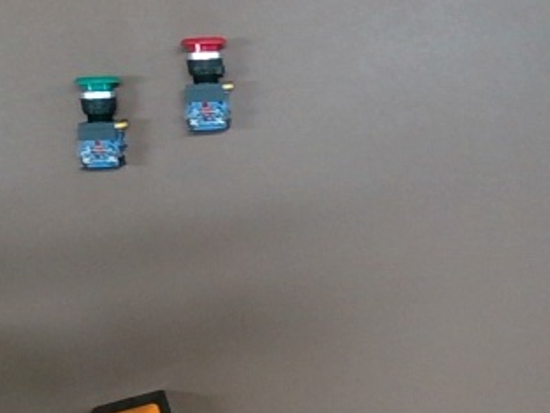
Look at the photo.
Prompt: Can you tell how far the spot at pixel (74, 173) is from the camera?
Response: Its depth is about 24.1 in.

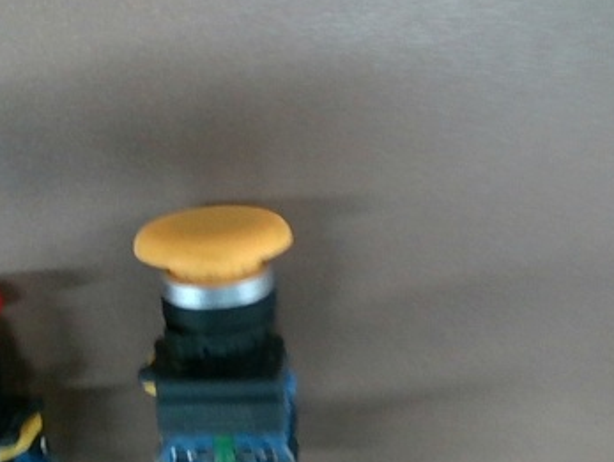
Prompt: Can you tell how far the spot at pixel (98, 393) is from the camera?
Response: Its depth is about 8.2 in.

